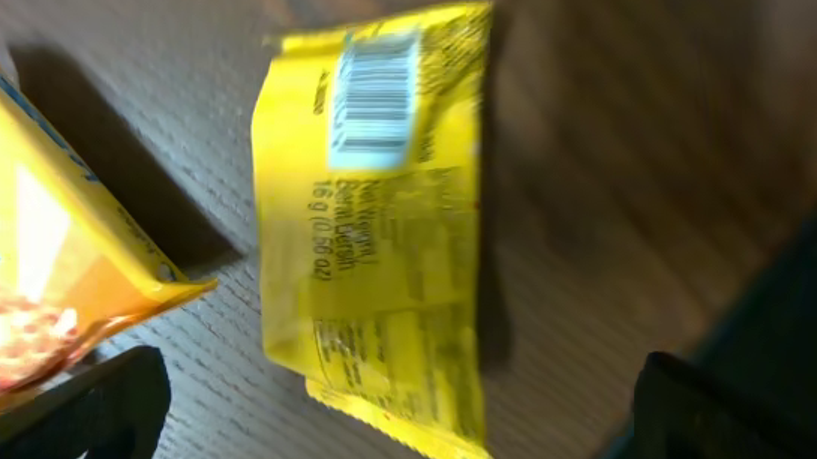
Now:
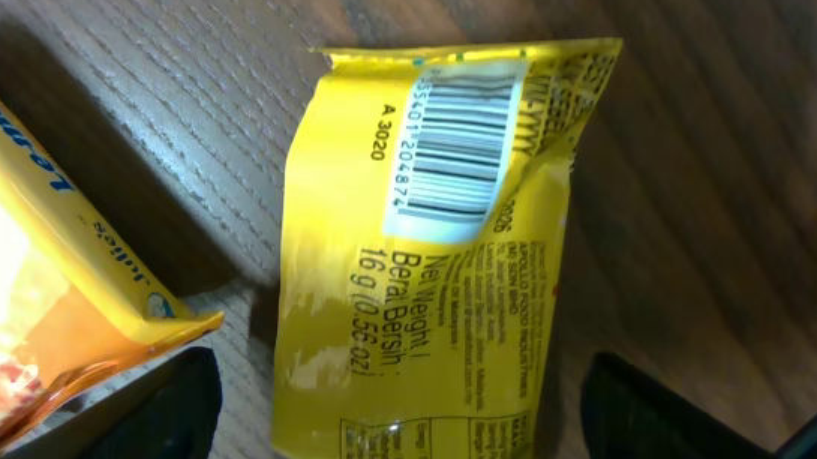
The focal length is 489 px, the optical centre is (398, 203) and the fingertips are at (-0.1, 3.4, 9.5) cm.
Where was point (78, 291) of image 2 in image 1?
[106, 259]
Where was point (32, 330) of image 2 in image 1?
[70, 288]
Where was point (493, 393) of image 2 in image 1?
[432, 288]
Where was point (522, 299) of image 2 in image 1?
[447, 212]
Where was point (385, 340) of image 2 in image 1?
[339, 250]
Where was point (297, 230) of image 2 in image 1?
[264, 174]
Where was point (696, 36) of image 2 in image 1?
out of view
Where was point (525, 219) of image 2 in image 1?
[442, 151]
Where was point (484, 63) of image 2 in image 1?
[391, 31]
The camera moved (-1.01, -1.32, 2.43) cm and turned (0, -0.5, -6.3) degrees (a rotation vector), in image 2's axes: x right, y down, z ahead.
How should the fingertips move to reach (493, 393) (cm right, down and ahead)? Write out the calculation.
Match in image 1: (432, 288)
Lens distortion: small
Corrected for the turn = (432, 288) rotated by (0, 0.5, 6.3) degrees = (427, 292)
Parallax in y = 292 - 393 = -101 px
Pixels from centre = 292 - 203 = 89 px
Depth = (focal length × move down - pixels from centre × move ahead) / parallax = (489 × (-1.32) - 89 × 2.43) / (-101) = (-645.48 - 216.27) / (-101) = -861.75 / (-101) = 8.5 cm
Right of the camera = (x - centre x) × depth / focal length = (493 - 398) × 8.5 / 489 = 1.7 cm
Down from the camera = (y - centre y) × depth / focal length = (393 - 203) × 8.5 / 489 = 3.3 cm
From the fingertips = (right, down, depth) - fingertips = (1.7, 3.3, 8.5) - (-0.1, 3.4, 9.5) = (1.8, -0.1, -1.0) cm
Between the fingers? yes
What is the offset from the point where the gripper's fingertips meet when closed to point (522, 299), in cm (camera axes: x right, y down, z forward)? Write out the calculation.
Match in image 1: (447, 212)
Lens distortion: small
Corrected for the turn = (447, 212) rotated by (0, 0.5, 6.3) degrees = (450, 218)
Parallax in y = 218 - 299 = -81 px
Pixels from centre = 218 - 203 = 15 px
Depth = (focal length × move down - pixels from centre × move ahead) / parallax = (489 × (-1.32) - 15 × 2.43) / (-81) = (-645.48 - 36.45) / (-81) = -681.93 / (-81) = 8.4 cm
Right of the camera = (x - centre x) × depth / focal length = (522 - 398) × 8.4 / 489 = 2.1 cm
Down from the camera = (y - centre y) × depth / focal length = (299 - 203) × 8.4 / 489 = 1.6 cm
From the fingertips = (right, down, depth) - fingertips = (2.1, 1.6, 8.4) - (-0.1, 3.4, 9.5) = (2.2, -1.8, -1.1) cm
Between the fingers? no
